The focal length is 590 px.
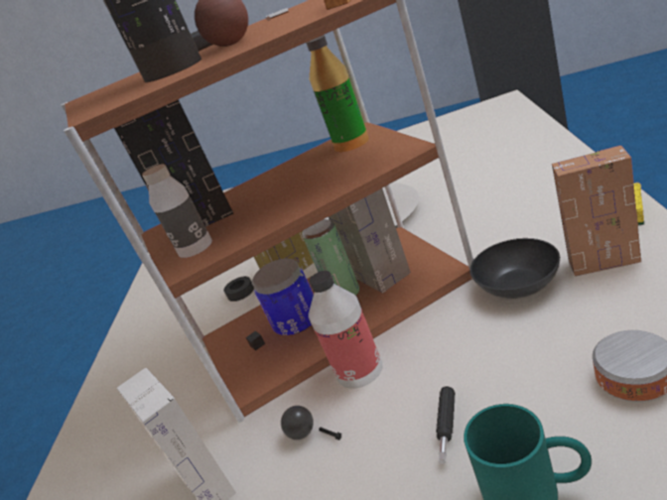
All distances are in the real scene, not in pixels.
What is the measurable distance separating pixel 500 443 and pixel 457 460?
0.066 metres

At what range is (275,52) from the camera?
683 millimetres

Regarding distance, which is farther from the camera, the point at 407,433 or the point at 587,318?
the point at 587,318

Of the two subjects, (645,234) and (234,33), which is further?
(645,234)

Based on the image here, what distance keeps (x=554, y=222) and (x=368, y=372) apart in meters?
0.425

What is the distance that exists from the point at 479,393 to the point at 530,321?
140mm

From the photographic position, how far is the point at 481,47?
7.970ft

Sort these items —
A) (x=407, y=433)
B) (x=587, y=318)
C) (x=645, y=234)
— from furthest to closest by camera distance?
(x=645, y=234) → (x=587, y=318) → (x=407, y=433)

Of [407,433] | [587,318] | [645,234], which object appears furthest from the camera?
[645,234]

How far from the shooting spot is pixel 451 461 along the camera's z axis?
2.138 feet

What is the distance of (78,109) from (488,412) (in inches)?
22.96

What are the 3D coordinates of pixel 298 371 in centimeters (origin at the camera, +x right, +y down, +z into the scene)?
(-5.0, 17.5, 84.8)

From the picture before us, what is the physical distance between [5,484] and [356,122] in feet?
7.127

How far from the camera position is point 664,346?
0.638m

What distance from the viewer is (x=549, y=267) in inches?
33.69

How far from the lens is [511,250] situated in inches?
35.64

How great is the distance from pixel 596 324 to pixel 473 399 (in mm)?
190

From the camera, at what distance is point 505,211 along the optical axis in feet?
3.471

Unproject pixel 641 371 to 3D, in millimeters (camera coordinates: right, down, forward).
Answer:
(329, 130, 621)

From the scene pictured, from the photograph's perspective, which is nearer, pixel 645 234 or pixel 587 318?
pixel 587 318

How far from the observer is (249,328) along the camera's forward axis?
3.237ft

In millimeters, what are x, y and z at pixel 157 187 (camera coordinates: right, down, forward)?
(-219, -77, 740)

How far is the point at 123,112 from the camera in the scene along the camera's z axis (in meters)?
0.640
